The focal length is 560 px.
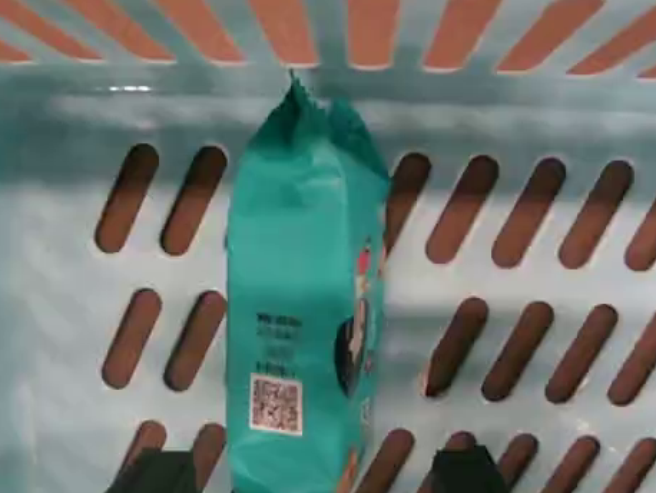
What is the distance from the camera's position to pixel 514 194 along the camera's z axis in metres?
0.177

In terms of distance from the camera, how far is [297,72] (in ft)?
0.529

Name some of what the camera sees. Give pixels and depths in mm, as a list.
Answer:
- teal chips packet [305, 326]: 137 mm

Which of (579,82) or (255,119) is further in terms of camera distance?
(255,119)

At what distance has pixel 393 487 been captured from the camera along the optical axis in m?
0.190

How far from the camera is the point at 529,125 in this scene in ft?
0.570

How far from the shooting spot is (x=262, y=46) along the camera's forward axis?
0.141 meters

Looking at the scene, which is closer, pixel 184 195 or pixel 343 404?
pixel 343 404

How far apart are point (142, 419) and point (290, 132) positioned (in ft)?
0.389

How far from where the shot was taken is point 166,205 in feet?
0.603

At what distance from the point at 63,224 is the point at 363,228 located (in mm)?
104

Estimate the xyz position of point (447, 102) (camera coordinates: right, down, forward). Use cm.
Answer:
(3.7, -4.4, 17.3)

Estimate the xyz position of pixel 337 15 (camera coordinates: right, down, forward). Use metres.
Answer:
(0.002, -0.047, 0.117)

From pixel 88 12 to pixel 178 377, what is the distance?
11.6 cm

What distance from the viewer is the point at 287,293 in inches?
5.43

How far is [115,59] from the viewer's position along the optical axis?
157 mm

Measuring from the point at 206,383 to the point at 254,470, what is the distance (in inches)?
2.04
